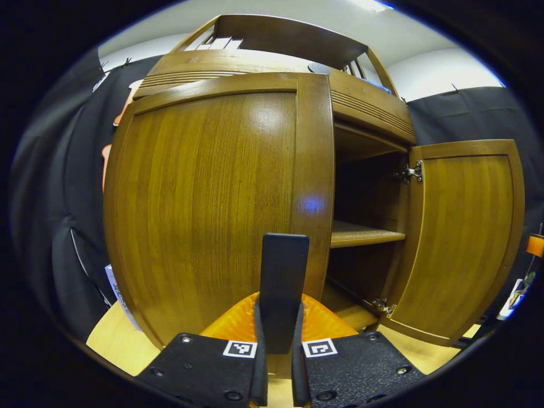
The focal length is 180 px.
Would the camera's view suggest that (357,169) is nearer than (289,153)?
No

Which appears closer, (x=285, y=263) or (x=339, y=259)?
(x=285, y=263)

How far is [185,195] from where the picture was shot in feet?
0.532

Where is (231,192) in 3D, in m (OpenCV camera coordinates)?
(-0.036, -0.011, 0.160)

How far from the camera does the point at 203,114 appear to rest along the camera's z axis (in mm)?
159

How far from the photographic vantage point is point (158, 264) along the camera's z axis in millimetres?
165

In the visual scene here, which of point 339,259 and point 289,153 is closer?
point 289,153

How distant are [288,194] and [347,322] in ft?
1.511

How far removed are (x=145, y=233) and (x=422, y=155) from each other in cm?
48.7

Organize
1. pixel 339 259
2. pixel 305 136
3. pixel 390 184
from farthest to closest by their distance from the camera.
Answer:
pixel 339 259 > pixel 390 184 > pixel 305 136

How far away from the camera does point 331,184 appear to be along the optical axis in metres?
0.146

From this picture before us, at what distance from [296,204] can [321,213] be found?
0.023m

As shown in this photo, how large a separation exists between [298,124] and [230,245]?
141 mm

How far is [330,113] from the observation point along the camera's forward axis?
14.5cm

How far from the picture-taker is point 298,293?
0.344 ft

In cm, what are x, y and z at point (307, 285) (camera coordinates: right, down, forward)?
(3.1, 8.4, 14.5)

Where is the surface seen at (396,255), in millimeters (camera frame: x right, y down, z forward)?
(291, 135, 334)

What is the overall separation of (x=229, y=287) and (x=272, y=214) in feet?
0.313

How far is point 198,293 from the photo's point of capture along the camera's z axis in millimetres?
164

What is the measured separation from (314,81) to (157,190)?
8.24 inches

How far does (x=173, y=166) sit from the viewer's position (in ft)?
0.532

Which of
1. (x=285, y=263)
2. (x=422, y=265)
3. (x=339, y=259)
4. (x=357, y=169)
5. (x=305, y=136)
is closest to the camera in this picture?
(x=285, y=263)

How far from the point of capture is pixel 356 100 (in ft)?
0.834
